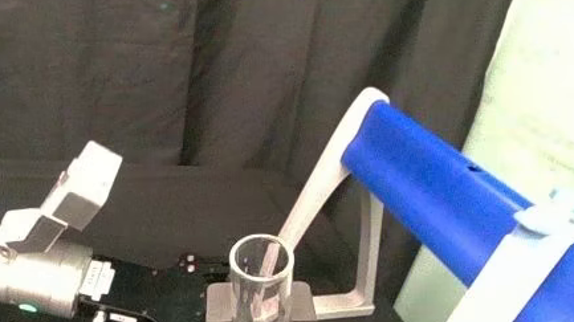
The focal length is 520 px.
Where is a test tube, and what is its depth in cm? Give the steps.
Position in the image: (260, 257)
Edge pixels: (233, 320), (289, 320)
Size in pixels = 289 − 233 = 56 px
Real size ≈ 1.7 cm
Distance from the camera = focal length × real size / size in pixels = 520 × 1.7 / 56 = 15.8 cm
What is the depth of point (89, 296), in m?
0.401
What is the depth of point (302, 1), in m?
0.794
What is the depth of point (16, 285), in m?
0.390
